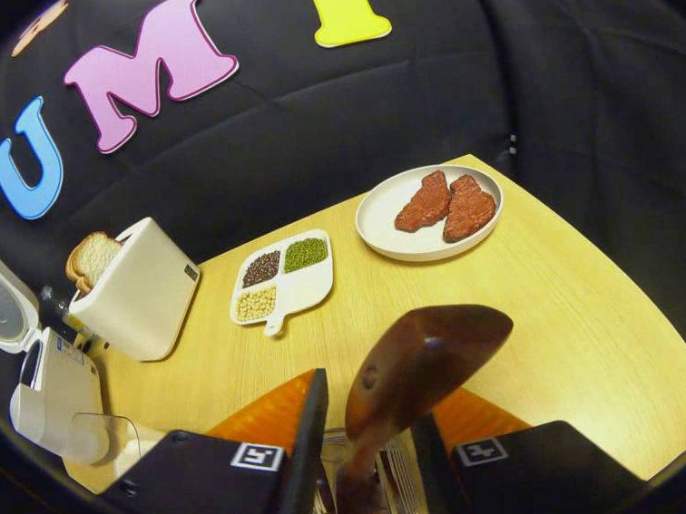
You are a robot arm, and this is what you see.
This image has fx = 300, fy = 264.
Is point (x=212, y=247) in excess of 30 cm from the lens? yes
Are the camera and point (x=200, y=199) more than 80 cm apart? no
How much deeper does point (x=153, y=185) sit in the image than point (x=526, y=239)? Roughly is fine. Along the optical axis, point (x=153, y=185) is offset behind point (x=526, y=239) by 21 cm.
